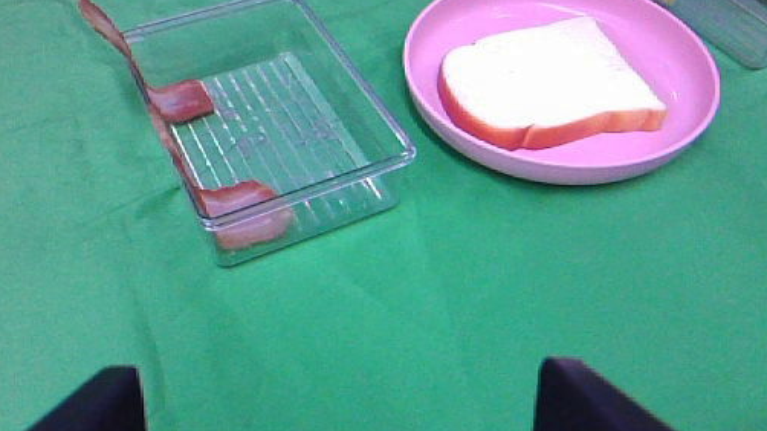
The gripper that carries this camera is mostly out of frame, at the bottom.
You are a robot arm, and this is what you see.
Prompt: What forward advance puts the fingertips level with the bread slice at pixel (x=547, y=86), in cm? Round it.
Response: 40 centimetres

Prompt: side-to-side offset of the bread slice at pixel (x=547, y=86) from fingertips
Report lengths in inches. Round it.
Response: 6 inches to the right

